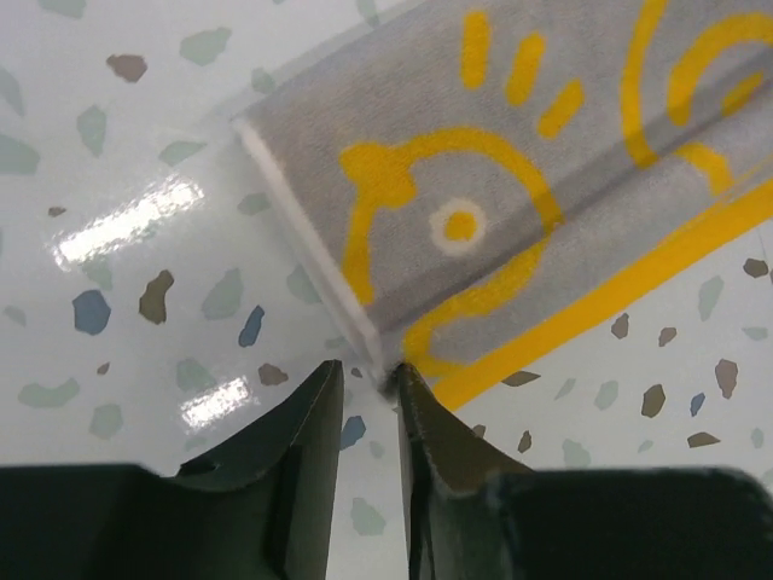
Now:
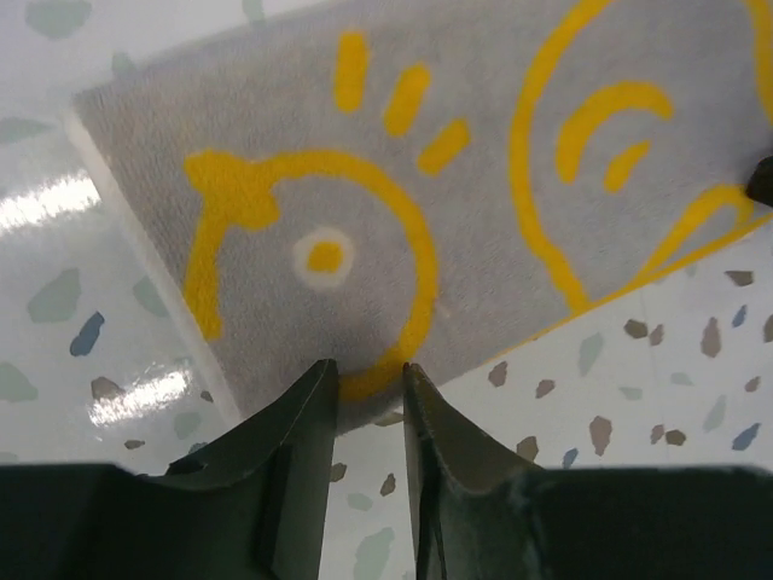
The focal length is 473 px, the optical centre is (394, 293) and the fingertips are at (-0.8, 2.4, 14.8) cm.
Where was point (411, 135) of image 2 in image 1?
[530, 103]
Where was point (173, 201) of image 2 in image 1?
[333, 192]
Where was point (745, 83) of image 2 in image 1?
out of view
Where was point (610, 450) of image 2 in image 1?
[737, 392]
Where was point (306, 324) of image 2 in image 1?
[448, 286]
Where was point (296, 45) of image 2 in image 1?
[427, 32]
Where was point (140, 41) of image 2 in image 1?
[272, 54]
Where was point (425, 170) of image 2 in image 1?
[544, 135]
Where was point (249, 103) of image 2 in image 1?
[390, 94]
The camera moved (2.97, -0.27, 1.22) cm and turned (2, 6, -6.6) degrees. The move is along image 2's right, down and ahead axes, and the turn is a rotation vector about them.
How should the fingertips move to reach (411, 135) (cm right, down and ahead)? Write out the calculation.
In image 1: (530, 103)
Lens distortion: small
Without the rotation = (530, 103) rotated by (-2, -6, 6.6) degrees = (496, 140)
Parallax in x = 496 - 411 = 85 px
Pixels from centre = 496 - 394 = 102 px
Depth = (focal length * move right - pixels from centre * move ahead) / parallax = (473 * 2.97 - 102 * 1.22) / 85 = (1404.81 - 124.44) / 85 = 1280.37 / 85 = 15.1 cm
Right of the camera = (x - centre x) * depth / focal length = (411 - 394) * 15.1 / 473 = 0.5 cm
Down from the camera = (y - centre y) * depth / focal length = (135 - 293) * 15.1 / 473 = -5.0 cm
From the fingertips = (right, down, depth) - fingertips = (0.5, -5.0, 15.1) - (-0.8, 2.4, 14.8) = (1.3, -7.4, 0.3) cm
Would closing now pinch that exact spot? no
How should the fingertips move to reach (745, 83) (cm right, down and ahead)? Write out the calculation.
In image 1: out of view, so can't triangulate
Depth by eye: about 18.1 cm
Right of the camera: about 13.7 cm
Down from the camera: about -8.2 cm
From the fingertips = (right, down, depth) - fingertips = (13.7, -8.2, 18.1) - (-0.8, 2.4, 14.8) = (14.5, -10.6, 3.3) cm
Would closing now pinch that exact spot? no
